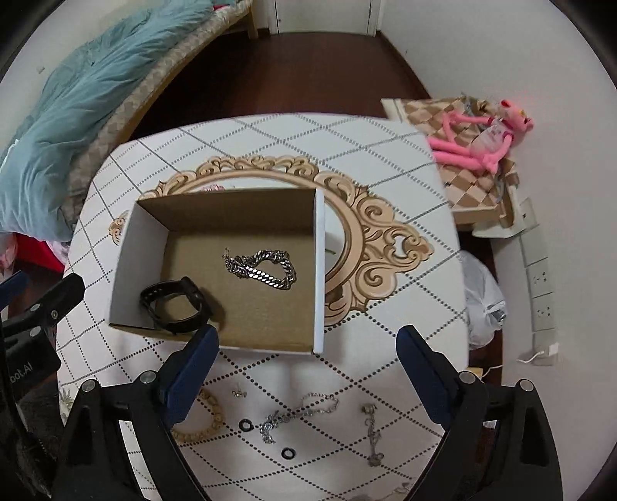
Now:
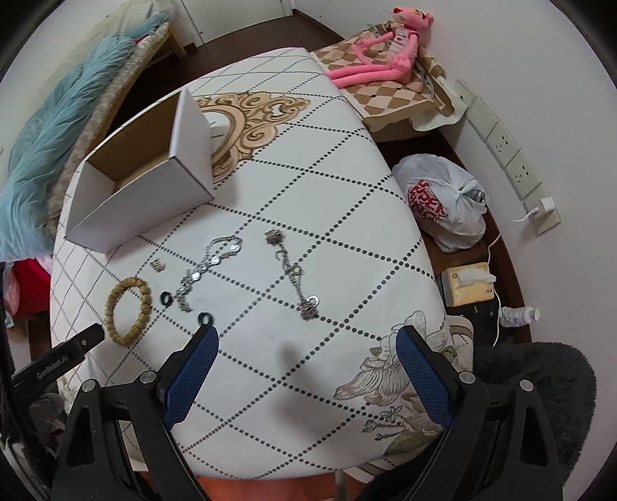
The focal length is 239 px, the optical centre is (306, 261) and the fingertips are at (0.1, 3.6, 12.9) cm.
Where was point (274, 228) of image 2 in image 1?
[371, 400]
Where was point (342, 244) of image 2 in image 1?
[416, 422]
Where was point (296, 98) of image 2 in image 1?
[420, 236]
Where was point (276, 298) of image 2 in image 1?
[355, 450]
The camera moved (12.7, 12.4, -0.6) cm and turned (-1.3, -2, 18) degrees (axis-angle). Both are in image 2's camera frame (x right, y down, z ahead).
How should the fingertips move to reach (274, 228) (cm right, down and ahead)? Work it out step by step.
Match in image 1: (371, 400)
Lens distortion: too large to triangulate
Depth ~ 19.1 cm
Right of the camera = (x - centre x) * depth / focal length = (274 - 306) * 19.1 / 239 = -2.6 cm
Down from the camera = (y - centre y) * depth / focal length = (228 - 261) * 19.1 / 239 = -2.6 cm
From the fingertips = (right, down, depth) - fingertips = (-2.6, -2.6, 19.1) - (0.1, 3.6, 12.9) = (-2.7, -6.2, 6.2) cm
Between the fingers? no
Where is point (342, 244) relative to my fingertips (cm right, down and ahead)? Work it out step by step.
Match in image 1: (416, 422)
Lens distortion: too large to triangulate
Depth ~ 17.9 cm
Right of the camera = (x - centre x) * depth / focal length = (342 - 306) * 17.9 / 239 = 2.7 cm
Down from the camera = (y - centre y) * depth / focal length = (244 - 261) * 17.9 / 239 = -1.3 cm
From the fingertips = (right, down, depth) - fingertips = (2.7, -1.3, 17.9) - (0.1, 3.6, 12.9) = (2.6, -4.9, 5.0) cm
Between the fingers? no
